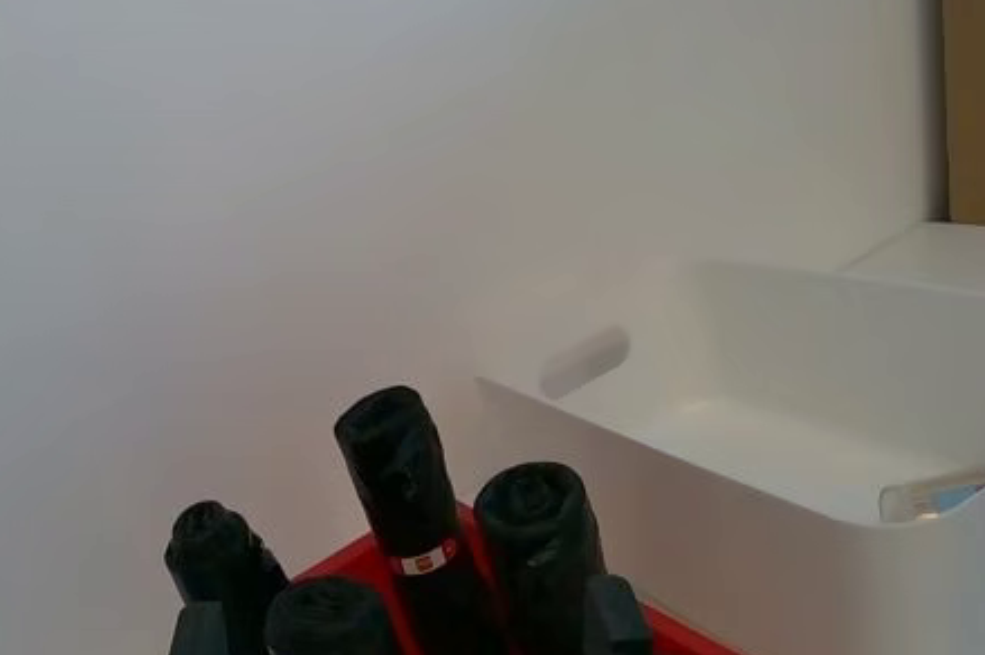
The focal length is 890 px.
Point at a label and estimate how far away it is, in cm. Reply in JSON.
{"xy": [407, 566], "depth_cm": 41.6}
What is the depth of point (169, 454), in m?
0.52
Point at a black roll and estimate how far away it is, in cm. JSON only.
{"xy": [389, 440], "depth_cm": 39.0}
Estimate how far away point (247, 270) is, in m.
0.52
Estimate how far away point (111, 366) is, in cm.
49.2
